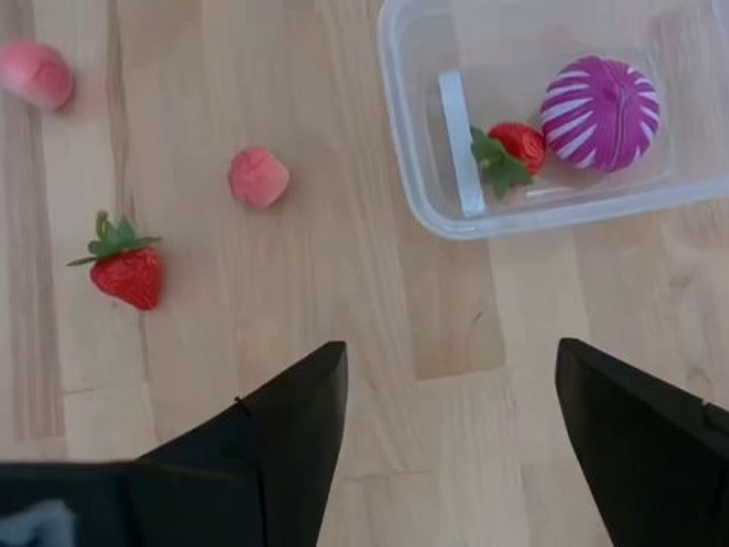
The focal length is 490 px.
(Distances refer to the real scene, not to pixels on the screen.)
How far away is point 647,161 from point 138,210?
0.918 ft

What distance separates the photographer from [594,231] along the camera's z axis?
25.6cm

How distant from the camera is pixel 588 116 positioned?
221 millimetres

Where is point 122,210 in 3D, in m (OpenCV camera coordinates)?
(-0.132, -0.034, 0.279)

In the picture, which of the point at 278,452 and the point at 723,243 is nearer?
the point at 278,452

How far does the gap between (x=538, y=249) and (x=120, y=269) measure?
212 mm

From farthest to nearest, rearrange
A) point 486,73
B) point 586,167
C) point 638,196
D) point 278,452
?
1. point 486,73
2. point 586,167
3. point 638,196
4. point 278,452

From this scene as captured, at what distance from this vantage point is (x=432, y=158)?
267 mm

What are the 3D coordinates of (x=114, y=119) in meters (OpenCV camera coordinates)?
(-0.138, -0.086, 0.283)

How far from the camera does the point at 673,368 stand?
0.809 feet

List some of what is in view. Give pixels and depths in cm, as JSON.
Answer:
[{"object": "small strawberry", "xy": [511, 149], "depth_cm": 23.4}, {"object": "pink striped fruit", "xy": [603, 111], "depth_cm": 21.9}]

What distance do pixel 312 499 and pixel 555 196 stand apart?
22.4 cm

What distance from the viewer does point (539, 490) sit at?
247 millimetres

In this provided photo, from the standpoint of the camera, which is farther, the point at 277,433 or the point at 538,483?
the point at 538,483

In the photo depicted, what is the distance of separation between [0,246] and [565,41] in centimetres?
33.2

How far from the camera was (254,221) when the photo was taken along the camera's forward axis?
272mm

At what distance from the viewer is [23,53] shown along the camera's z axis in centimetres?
26.2

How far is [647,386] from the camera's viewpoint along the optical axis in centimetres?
7.5
